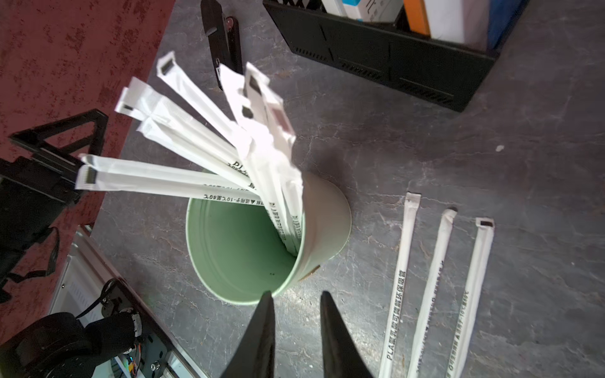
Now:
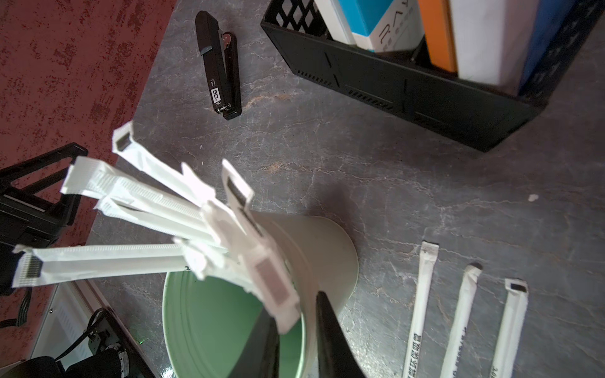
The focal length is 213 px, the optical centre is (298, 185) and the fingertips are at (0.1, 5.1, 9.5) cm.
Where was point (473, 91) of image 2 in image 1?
[443, 49]
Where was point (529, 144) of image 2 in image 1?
[497, 103]
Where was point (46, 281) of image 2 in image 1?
[100, 187]
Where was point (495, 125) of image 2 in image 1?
[464, 82]
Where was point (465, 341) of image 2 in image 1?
[442, 273]
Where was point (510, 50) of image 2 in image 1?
[470, 9]
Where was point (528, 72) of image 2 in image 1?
[493, 38]
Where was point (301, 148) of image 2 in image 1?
[299, 119]
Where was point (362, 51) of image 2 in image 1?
[351, 21]
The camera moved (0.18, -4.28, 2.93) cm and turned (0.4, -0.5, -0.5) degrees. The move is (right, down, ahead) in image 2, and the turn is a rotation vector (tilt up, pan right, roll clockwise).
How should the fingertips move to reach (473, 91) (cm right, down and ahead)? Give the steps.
Match in image 1: (443, 49)
Lens distortion: small, but non-square pixels can throw off triangulation
Estimated depth ≈ 14.6 cm
Right of the camera ≈ 12.1 cm
Down from the camera ≈ -6.0 cm
From the fingertips = (right, down, depth) − fingertips = (12.1, -6.0, 14.6) − (0.1, 5.1, 9.5) = (12.0, -11.1, 5.1) cm
Between the fingers? no
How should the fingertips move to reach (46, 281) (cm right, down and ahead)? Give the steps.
Match in image 1: (100, 187)
Lens distortion: small
With the camera's turn undone = (100, 187) rotated by (-0.4, 0.5, 0.5) degrees = (103, 187)
Disparity in y = 187 − 281 = -94 px
Pixels from centre = 187 − 185 = 2 px
Depth = (focal length × move down − pixels from centre × move ahead) ÷ disparity = (213 × (-4.28) − 2 × 2.93) ÷ (-94) = (-911.64 − 5.86) ÷ (-94) = -917.5 ÷ (-94) = 9.8 cm
Right of the camera ≈ -11.6 cm
Down from the camera ≈ 4.2 cm
From the fingertips = (right, down, depth) − fingertips = (-11.6, 4.2, 9.8) − (0.1, 5.1, 9.5) = (-11.7, -0.9, 0.3) cm
Between the fingers? no
